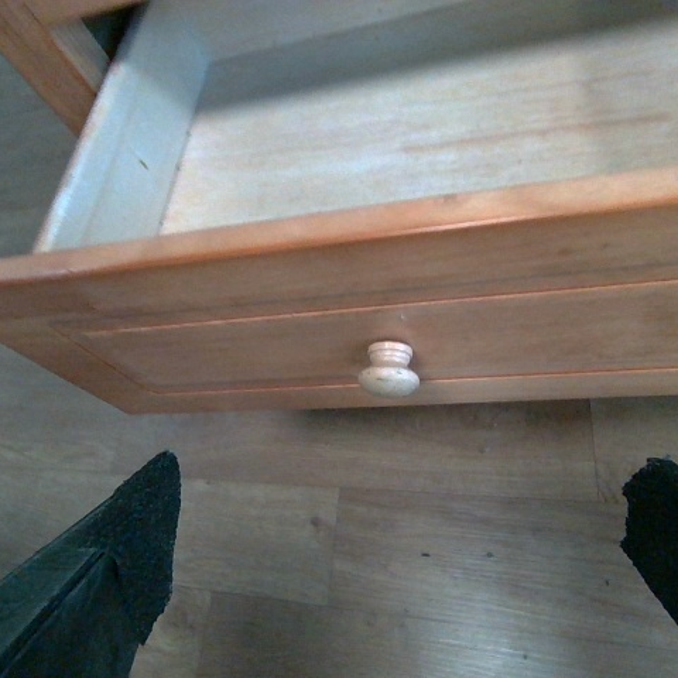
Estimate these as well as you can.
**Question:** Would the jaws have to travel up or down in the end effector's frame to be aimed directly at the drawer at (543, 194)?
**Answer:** up

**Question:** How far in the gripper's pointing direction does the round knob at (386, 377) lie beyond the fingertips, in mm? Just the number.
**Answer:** 106

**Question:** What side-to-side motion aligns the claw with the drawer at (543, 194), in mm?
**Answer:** 46 to the right

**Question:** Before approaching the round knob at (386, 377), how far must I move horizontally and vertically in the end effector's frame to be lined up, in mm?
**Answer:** 5 to the right, then 49 down

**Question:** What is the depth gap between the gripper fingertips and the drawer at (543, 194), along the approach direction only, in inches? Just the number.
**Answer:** 3.3

